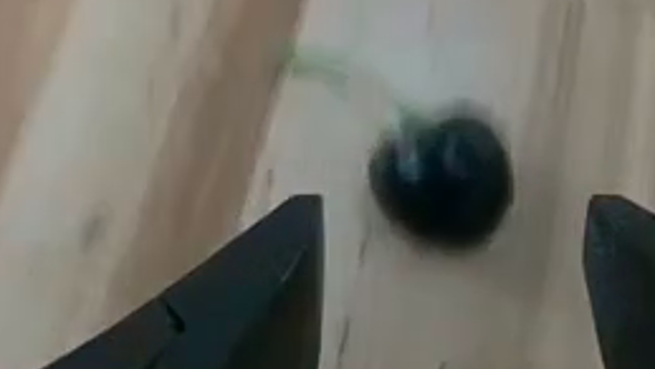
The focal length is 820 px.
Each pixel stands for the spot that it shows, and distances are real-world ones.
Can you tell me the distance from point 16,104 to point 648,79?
0.13 m

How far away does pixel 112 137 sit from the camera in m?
0.16

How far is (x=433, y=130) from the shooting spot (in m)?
0.16

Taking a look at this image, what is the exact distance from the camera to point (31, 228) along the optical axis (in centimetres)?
15.9

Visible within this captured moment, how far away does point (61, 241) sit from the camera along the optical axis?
0.16m

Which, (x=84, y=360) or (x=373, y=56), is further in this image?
(x=373, y=56)

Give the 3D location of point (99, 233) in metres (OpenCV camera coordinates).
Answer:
(-0.042, 0.009, 0.159)

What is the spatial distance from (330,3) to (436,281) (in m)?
0.06

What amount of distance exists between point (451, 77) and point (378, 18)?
0.064ft

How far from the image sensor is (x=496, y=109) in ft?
0.54

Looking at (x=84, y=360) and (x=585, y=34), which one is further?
(x=585, y=34)

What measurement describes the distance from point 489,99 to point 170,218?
6.7 centimetres

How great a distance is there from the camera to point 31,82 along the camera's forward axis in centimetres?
16.5

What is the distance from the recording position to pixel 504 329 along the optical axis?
0.512ft

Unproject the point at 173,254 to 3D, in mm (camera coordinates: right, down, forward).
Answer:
(-28, 13, 158)

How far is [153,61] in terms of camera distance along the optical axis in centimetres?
16.6

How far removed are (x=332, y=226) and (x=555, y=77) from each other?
0.182ft

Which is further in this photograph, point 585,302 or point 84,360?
point 585,302

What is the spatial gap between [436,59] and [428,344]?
0.186 feet

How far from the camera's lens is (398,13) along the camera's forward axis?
16.8 centimetres

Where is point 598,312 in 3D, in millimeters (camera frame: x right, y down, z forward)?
(33, 16, 100)
